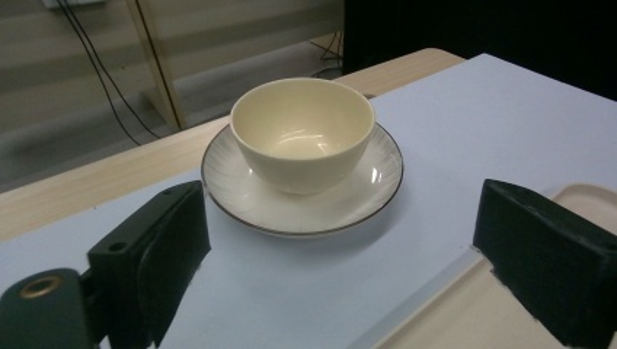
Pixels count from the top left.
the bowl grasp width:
4.7 in
